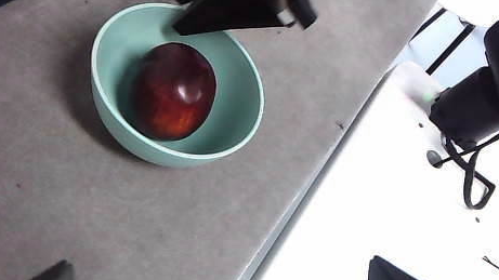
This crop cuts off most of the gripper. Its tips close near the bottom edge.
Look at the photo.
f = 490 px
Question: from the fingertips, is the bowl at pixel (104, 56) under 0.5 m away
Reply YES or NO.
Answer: YES

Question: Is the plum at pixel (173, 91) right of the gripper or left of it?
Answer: Left

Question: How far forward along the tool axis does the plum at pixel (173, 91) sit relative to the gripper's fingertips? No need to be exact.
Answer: Approximately 20 cm

